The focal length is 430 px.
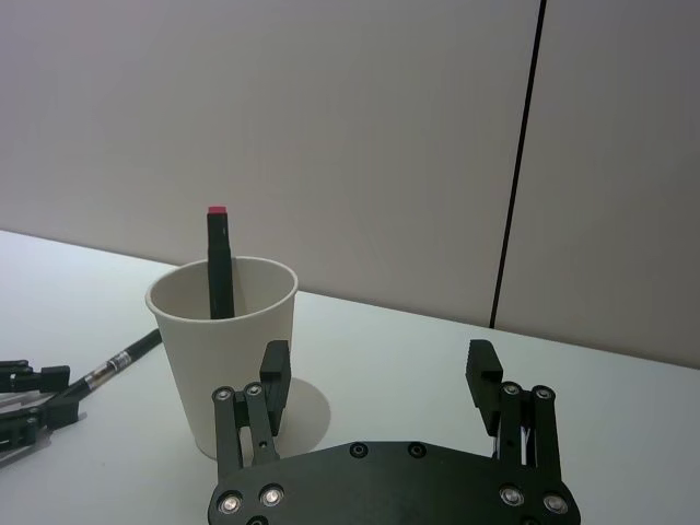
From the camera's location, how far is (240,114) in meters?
0.45

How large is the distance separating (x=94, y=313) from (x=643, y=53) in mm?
540

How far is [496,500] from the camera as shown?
4.04 inches

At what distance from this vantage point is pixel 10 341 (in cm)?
39.4

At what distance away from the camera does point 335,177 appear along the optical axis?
0.44 meters

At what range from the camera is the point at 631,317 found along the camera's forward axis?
0.38 meters

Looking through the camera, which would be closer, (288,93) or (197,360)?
(197,360)

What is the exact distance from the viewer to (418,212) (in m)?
0.42

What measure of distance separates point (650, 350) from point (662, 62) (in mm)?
243

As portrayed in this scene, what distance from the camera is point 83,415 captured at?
311mm

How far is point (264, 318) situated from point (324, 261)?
256 millimetres

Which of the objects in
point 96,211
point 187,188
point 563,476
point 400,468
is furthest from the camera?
point 96,211

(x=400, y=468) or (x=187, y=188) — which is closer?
(x=400, y=468)

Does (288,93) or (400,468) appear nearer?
(400,468)

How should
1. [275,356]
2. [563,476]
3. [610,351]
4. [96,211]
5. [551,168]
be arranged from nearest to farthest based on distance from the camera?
[275,356] < [563,476] < [551,168] < [610,351] < [96,211]

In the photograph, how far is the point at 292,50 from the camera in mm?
402

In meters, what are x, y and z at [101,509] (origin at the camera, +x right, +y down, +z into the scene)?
(-0.144, 0.142, 0.245)

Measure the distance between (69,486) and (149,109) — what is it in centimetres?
38.9

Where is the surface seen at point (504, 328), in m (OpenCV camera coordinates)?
(0.154, 0.067, 0.432)

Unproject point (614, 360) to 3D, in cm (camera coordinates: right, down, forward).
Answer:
(23.5, 8.8, 38.3)

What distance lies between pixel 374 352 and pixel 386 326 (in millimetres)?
49

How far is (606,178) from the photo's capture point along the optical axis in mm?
347

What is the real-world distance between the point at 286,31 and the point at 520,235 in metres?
0.29
